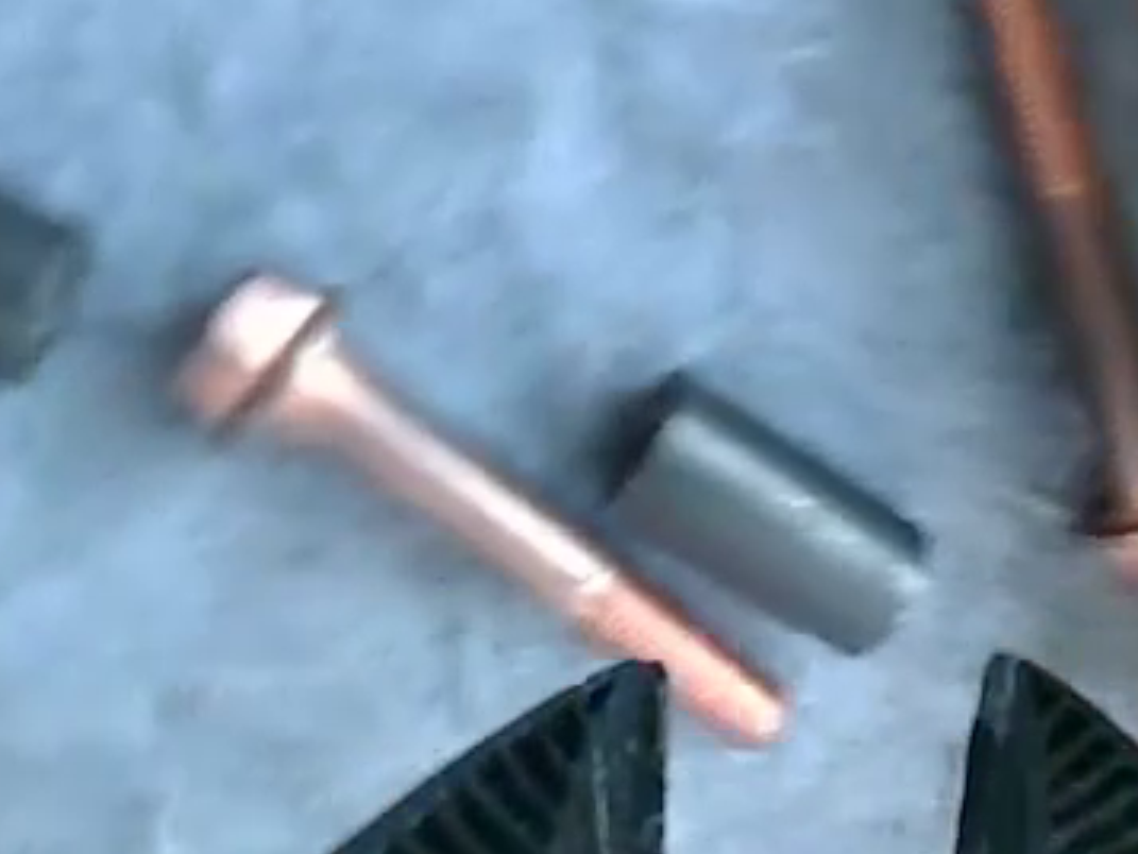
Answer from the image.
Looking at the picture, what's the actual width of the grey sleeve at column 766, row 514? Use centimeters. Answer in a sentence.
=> Width-wise, the grey sleeve at column 766, row 514 comes in at 1.7 cm.
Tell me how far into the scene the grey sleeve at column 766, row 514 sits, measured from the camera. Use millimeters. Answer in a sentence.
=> The camera sees the grey sleeve at column 766, row 514 at a depth of 148 mm.
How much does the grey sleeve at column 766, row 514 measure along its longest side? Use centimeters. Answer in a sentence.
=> In the real world, the longest dimension of the grey sleeve at column 766, row 514 is about 3.5 cm.
